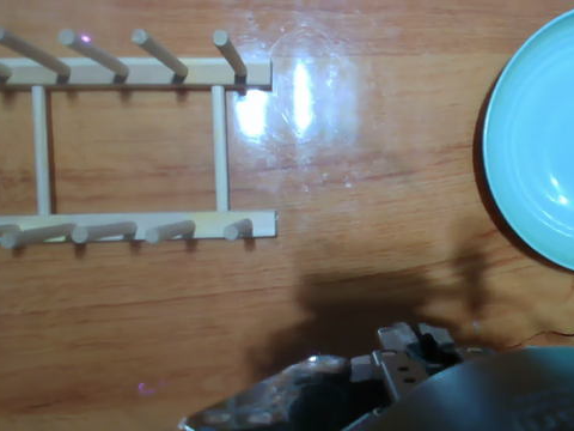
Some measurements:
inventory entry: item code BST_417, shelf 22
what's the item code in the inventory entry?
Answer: BST_417
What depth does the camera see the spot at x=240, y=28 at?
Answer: about 0.41 m
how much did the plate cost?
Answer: can't tell from the photo
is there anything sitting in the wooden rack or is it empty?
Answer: it looks empty
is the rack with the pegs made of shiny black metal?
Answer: no, it's pale wood
